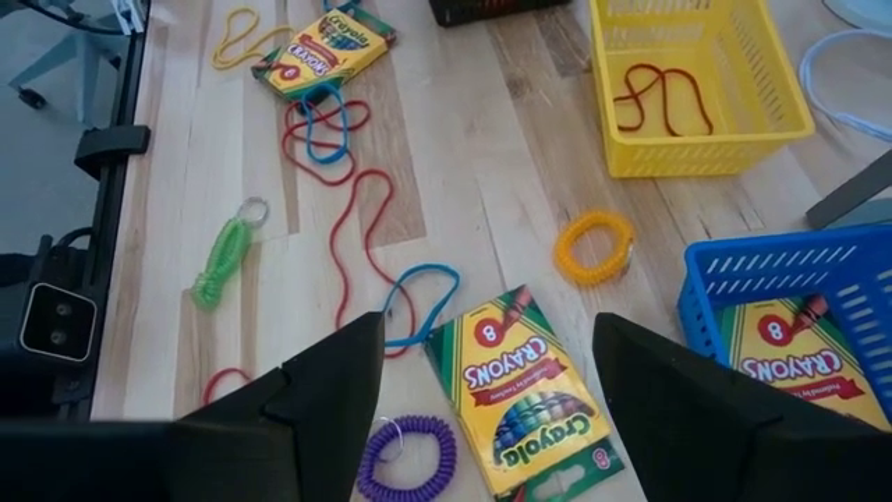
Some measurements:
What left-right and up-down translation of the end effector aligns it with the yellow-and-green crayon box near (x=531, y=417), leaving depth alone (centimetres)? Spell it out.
four centimetres to the right, twelve centimetres down
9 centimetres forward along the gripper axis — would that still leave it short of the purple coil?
yes
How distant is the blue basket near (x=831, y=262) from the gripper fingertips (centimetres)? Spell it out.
twenty-four centimetres
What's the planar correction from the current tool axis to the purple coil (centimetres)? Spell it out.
three centimetres to the left, thirteen centimetres down
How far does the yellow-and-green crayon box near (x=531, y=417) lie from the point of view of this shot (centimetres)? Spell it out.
twenty-five centimetres
